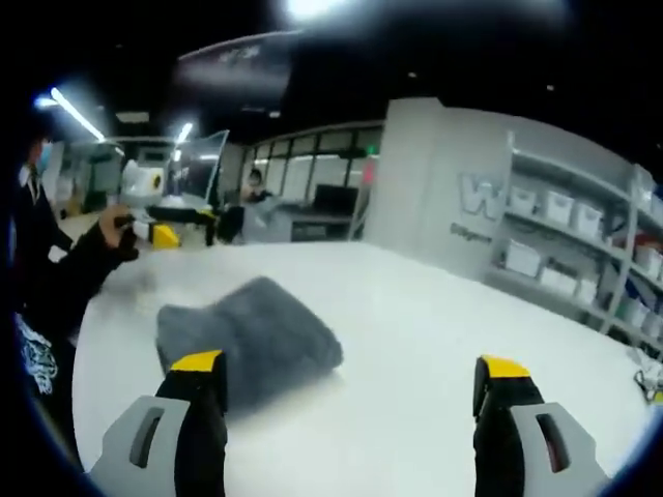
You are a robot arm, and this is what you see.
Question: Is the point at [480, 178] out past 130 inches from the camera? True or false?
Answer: false

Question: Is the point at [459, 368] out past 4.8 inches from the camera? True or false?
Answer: true

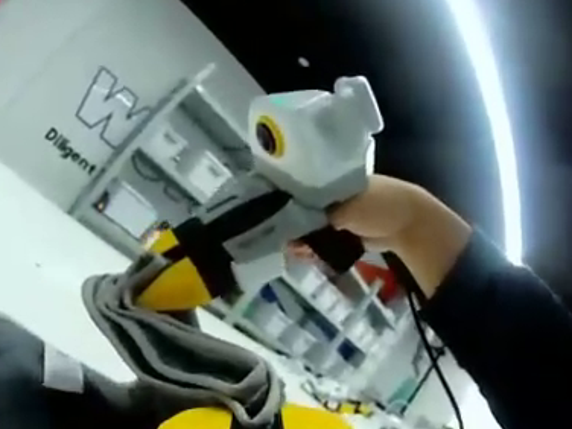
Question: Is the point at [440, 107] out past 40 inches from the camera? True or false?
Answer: true

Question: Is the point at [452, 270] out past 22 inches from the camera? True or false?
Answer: false

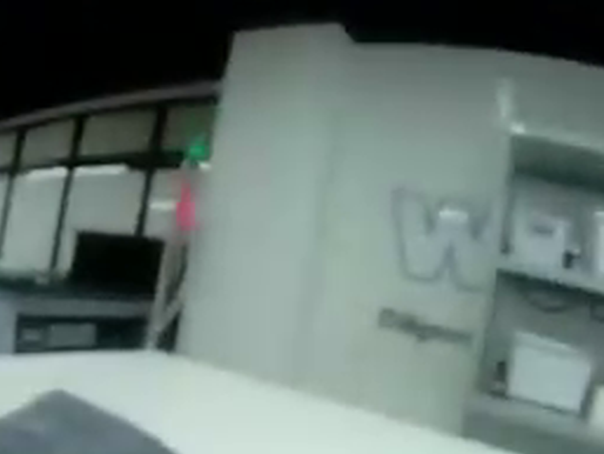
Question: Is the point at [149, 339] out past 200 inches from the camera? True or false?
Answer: false

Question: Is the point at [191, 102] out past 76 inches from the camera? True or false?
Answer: true

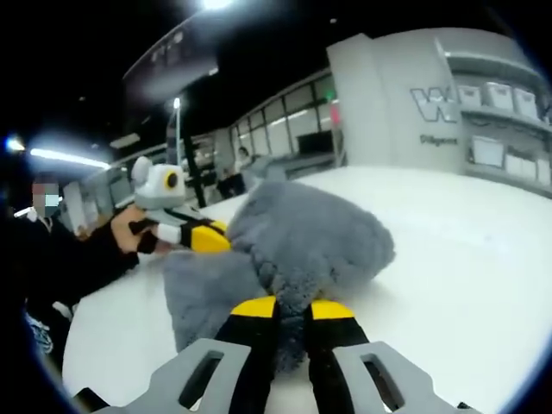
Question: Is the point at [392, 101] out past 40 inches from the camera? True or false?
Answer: true

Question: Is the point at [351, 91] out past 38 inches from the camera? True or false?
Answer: true

